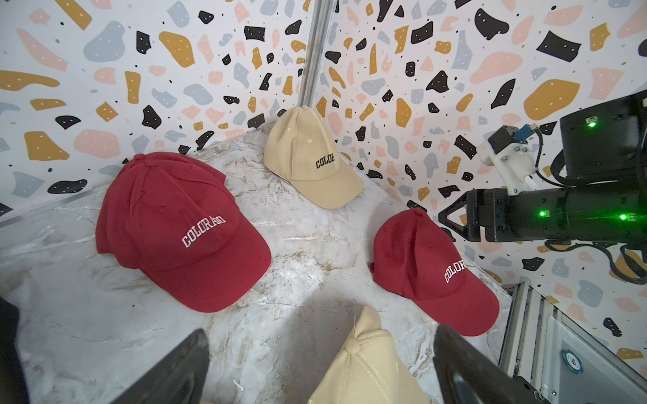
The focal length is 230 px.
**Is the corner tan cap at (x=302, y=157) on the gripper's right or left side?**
Left

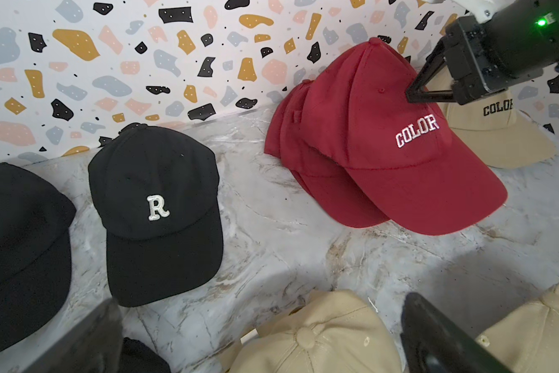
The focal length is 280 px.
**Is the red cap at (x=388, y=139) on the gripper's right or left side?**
Right

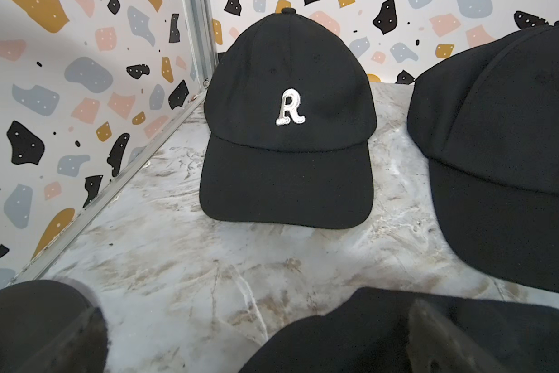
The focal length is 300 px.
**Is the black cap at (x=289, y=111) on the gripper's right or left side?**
Right

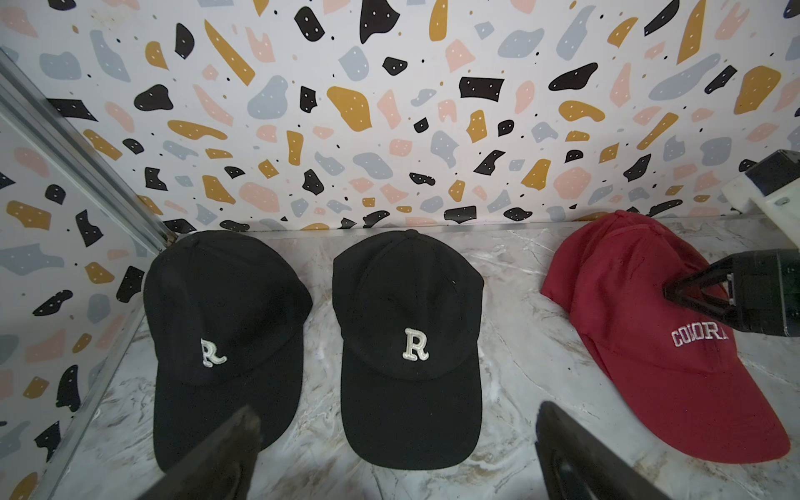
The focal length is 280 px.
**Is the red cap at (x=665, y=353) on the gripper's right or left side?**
Right

